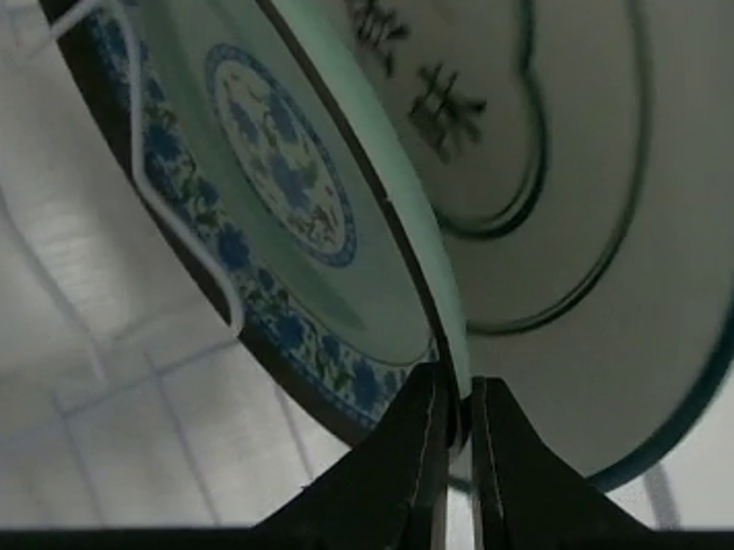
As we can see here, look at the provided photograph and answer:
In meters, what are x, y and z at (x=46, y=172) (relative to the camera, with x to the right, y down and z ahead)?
(-0.097, -0.031, 0.260)

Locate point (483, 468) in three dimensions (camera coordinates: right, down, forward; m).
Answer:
(0.015, 0.024, 0.101)

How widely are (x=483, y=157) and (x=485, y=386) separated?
0.058m

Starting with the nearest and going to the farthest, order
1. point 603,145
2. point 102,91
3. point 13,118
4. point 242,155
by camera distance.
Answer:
point 603,145 → point 242,155 → point 102,91 → point 13,118

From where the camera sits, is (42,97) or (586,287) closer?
(586,287)

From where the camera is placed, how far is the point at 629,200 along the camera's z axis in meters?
0.135

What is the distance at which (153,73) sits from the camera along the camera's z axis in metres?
0.196

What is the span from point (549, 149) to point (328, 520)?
92mm

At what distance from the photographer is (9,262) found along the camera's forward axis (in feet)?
0.841

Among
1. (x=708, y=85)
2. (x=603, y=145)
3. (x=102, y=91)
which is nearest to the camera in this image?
(x=708, y=85)

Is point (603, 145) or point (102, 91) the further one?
point (102, 91)

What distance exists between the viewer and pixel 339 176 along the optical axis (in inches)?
6.11

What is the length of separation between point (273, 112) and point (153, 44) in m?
0.042

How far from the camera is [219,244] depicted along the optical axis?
0.221 meters

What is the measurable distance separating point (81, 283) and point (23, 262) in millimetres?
17

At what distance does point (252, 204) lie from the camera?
0.200 meters

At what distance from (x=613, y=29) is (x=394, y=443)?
75 mm

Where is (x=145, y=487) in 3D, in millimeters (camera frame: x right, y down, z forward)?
(-71, 68, 271)

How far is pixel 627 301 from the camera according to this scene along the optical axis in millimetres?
141

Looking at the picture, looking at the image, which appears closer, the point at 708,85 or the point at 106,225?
the point at 708,85

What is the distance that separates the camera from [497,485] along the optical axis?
0.089m

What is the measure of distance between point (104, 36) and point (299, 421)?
146mm

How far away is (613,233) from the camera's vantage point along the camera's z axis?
0.141m
